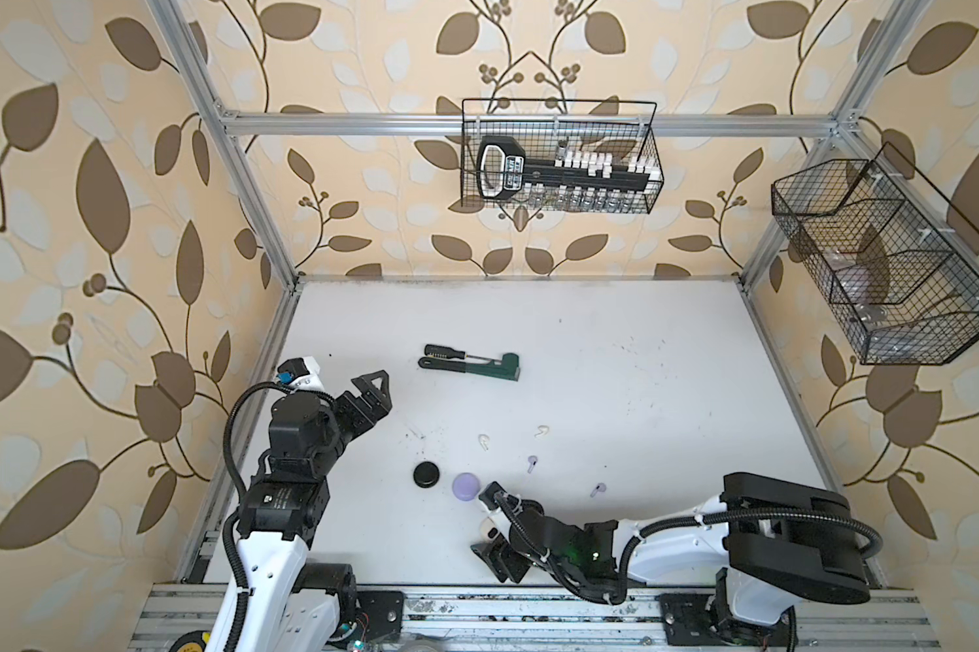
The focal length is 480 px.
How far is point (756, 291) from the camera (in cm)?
124.6
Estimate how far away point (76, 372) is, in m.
0.637
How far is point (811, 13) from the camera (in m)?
0.799
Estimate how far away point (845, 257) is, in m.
0.842
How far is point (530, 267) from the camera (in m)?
1.245
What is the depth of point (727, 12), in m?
0.794
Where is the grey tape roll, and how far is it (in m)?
(418, 645), 0.695 m
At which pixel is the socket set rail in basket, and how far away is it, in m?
(573, 177), 0.846 m
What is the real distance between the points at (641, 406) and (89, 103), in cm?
104.8
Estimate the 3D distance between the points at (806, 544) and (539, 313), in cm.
73.6
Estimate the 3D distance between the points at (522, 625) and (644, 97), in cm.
94.2
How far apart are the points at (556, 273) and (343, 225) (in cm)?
54.3
